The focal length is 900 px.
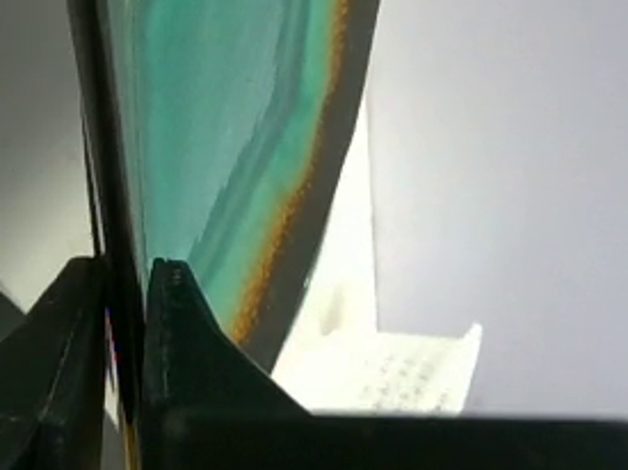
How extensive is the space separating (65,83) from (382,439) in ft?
0.823

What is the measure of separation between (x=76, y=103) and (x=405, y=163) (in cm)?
37.6

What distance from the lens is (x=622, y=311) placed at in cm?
67.3

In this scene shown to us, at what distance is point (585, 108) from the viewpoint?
1.712 feet

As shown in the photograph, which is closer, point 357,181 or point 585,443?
point 585,443

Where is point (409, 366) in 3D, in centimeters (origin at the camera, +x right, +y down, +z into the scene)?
(5.8, 8.2, 58.8)

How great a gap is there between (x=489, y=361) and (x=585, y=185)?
26.6 cm

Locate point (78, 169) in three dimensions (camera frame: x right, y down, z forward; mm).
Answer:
(-78, -22, 289)

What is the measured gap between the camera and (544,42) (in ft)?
1.613

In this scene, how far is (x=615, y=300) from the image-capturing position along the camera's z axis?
0.664 m

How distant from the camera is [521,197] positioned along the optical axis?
2.001ft

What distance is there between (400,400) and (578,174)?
0.175 metres

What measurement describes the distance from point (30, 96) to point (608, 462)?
0.241 m

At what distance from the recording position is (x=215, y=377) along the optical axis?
3.67 inches

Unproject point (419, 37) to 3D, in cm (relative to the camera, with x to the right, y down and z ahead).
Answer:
(5.9, -11.4, 52.2)

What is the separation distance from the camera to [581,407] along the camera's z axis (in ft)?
2.629

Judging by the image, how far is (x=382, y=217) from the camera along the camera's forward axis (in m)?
0.687

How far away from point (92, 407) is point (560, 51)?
42.8cm

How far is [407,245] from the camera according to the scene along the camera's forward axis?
0.707 m
